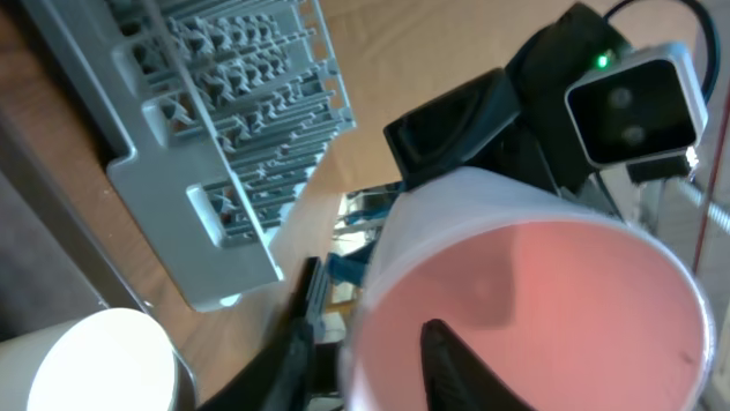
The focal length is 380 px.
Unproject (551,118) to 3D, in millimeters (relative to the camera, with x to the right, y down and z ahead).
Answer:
(89, -42, 178)

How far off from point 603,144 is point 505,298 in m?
0.088

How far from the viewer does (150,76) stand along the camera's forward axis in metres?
0.272

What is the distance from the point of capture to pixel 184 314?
1.149 feet

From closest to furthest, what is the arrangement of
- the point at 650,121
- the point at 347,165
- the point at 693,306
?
the point at 693,306 → the point at 650,121 → the point at 347,165

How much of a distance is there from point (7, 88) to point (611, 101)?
0.352 metres

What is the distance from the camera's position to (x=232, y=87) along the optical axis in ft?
1.625

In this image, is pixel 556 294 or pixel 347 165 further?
pixel 347 165

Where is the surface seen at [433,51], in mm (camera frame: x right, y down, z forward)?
(144, -324, 786)

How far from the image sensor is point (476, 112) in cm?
16.9

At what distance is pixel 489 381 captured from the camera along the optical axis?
6.4 centimetres

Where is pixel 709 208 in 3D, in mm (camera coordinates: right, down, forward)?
(2304, 19, 2476)

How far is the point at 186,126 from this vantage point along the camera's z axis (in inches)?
11.27

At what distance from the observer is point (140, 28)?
0.260 metres

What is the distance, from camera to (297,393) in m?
0.087

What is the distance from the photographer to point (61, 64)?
0.270 m

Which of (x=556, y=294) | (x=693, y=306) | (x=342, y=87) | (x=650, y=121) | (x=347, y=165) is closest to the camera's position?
(x=693, y=306)

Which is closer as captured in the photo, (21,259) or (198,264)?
(21,259)

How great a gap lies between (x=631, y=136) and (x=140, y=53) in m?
0.309

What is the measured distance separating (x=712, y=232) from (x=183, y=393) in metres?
3.354

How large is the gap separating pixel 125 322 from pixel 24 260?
0.319ft

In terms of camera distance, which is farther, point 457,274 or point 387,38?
point 387,38

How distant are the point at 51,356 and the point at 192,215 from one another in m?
0.164
